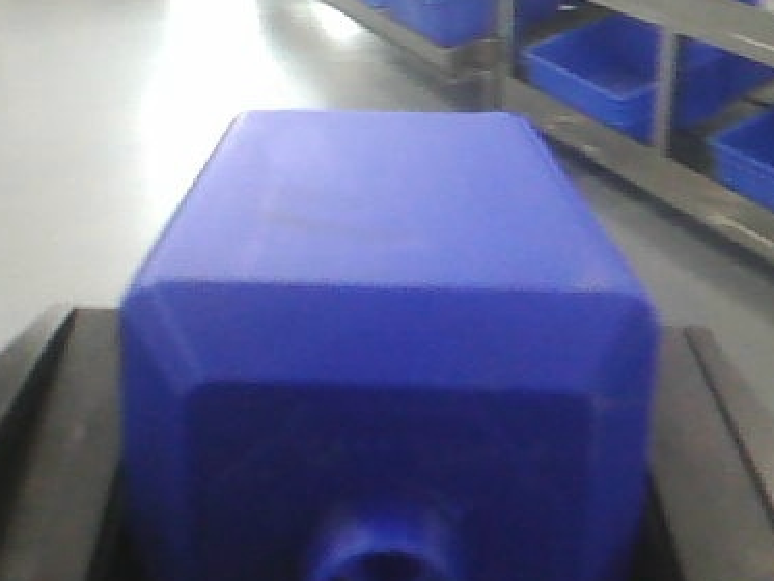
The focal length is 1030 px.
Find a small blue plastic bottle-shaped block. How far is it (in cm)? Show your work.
Pixel: (389, 330)
Edges: (125, 410), (648, 410)
Apparent size = 648 - 125 = 523 px
True size ≈ 4.1 cm
Distance = focal length * true size / apparent size = 1030 * 4.1 / 523 = 8.1 cm
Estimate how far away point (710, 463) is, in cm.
8.7
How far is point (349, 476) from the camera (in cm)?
7.8
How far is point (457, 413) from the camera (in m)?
0.075
